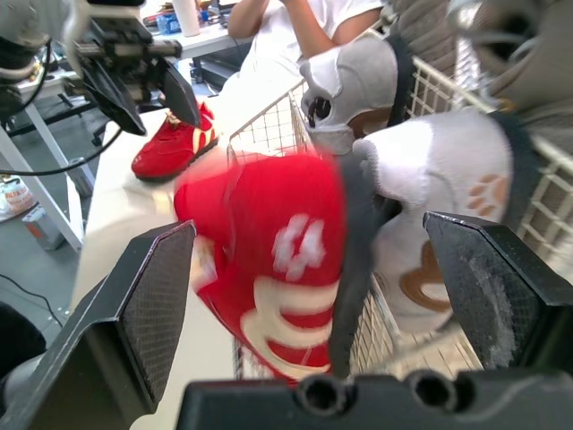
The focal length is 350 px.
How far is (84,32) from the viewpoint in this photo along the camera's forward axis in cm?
25.6

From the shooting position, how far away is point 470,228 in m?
0.081

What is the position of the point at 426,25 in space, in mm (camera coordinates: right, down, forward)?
(87, -117, 213)

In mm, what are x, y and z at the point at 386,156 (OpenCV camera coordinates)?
(41, -24, 142)

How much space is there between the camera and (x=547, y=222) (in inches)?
5.83

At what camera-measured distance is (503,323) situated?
7.0 centimetres

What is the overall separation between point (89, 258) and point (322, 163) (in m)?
0.379

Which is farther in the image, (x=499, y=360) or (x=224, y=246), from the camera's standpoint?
(x=224, y=246)

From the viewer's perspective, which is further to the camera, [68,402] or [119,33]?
[119,33]

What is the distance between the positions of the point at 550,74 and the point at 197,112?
215mm

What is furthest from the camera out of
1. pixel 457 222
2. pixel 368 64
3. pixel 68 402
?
pixel 368 64

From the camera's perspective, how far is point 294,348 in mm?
128

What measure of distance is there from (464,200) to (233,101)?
0.628 meters

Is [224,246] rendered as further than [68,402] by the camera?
Yes

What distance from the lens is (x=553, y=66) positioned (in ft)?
0.454

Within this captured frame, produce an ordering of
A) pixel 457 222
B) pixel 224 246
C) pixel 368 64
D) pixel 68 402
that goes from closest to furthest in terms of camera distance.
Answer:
pixel 68 402 < pixel 457 222 < pixel 224 246 < pixel 368 64

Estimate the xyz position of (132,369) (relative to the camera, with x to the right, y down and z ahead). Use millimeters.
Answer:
(-29, 29, 65)

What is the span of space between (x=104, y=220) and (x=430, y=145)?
0.426 m

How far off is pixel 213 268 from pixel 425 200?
87mm

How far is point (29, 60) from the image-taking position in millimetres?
359

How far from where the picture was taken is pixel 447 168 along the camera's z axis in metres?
0.140

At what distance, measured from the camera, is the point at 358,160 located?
14.1 centimetres
